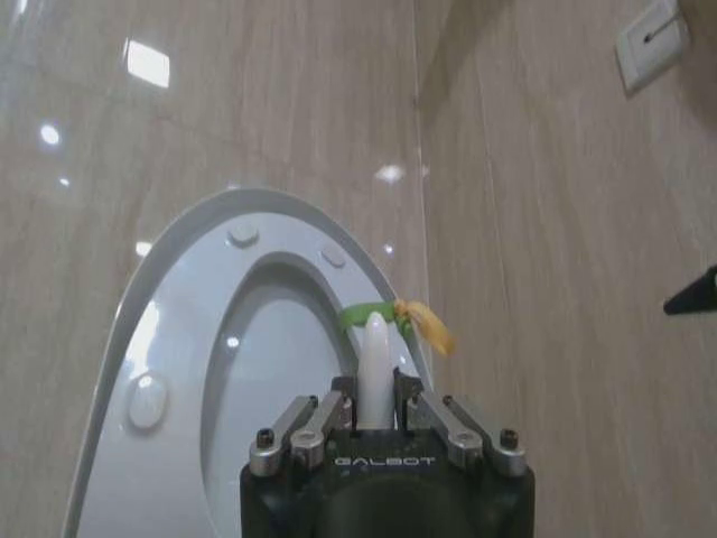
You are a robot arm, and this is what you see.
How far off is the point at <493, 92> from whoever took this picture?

About 0.909 metres

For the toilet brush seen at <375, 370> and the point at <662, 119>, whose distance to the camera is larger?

The point at <662, 119>

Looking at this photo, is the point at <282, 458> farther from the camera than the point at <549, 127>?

No

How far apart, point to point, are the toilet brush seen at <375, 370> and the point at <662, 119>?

About 0.631 metres

